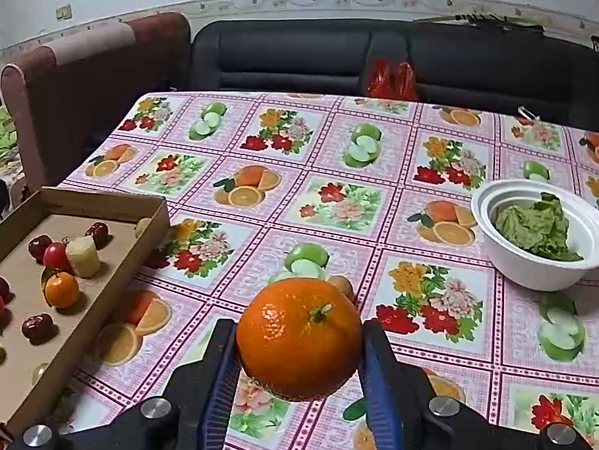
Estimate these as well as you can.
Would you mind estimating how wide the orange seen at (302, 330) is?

about 3.4 centimeters

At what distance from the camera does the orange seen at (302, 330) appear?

about 10.2 centimeters

